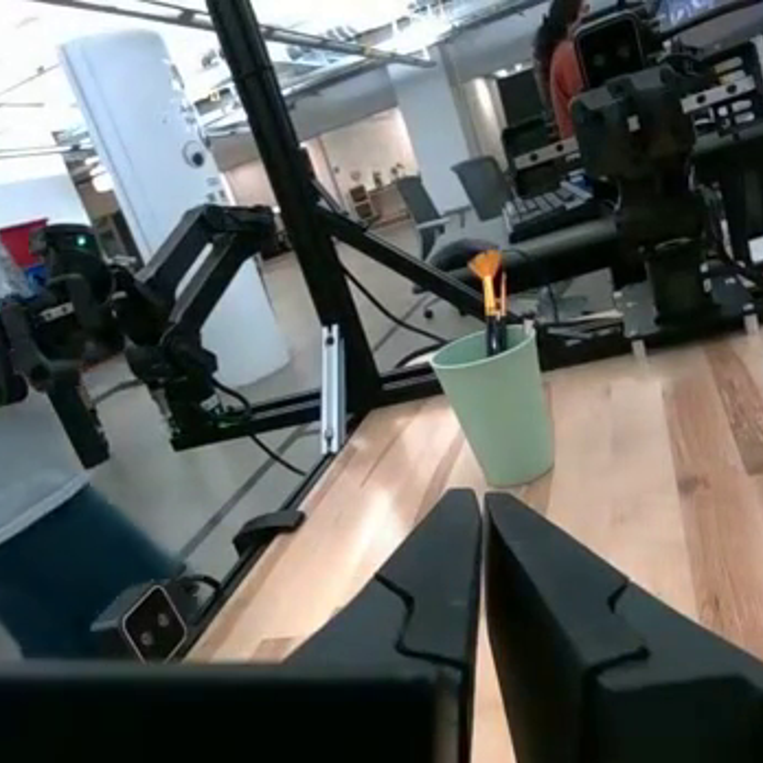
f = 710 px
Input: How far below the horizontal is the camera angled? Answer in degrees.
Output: Around 16 deg.
